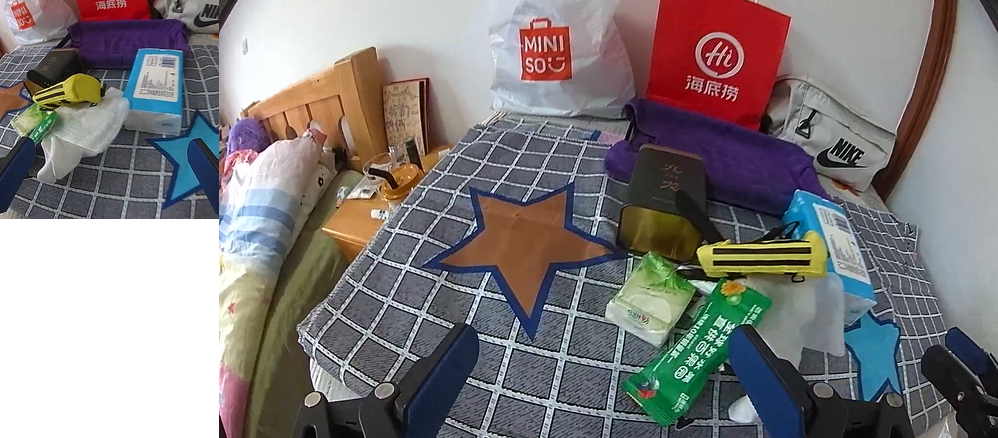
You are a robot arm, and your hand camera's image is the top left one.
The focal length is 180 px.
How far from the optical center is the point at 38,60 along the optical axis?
0.500m

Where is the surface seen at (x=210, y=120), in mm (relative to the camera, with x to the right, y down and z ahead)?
(167, 21, 272)

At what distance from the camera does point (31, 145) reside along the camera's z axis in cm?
10.6

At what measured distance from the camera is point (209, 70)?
1.129ft

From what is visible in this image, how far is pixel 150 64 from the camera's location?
0.999 ft

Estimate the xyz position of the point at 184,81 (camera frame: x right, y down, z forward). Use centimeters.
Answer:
(14.9, -5.2, 33.9)

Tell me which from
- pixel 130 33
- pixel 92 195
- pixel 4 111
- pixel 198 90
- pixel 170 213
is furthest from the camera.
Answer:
pixel 130 33

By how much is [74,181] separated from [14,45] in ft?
2.797

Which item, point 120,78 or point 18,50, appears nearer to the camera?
point 120,78

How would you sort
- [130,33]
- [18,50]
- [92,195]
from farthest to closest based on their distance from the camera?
1. [18,50]
2. [130,33]
3. [92,195]

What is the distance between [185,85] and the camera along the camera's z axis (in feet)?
1.091

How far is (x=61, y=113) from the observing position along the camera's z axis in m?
0.267

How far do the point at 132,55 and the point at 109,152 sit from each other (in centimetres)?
20.9

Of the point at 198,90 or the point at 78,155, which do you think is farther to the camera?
the point at 198,90

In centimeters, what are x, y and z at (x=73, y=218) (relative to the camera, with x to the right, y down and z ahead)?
(-4.7, 14.6, 20.9)

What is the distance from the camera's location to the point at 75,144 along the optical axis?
230mm

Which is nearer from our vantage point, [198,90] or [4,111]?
[198,90]

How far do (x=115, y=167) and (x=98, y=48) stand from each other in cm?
33.7

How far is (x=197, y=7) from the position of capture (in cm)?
41.0

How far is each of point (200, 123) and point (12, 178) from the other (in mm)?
276

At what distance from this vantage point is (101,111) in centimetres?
26.0

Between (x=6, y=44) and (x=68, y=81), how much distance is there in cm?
84.8

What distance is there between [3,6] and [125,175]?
0.657m
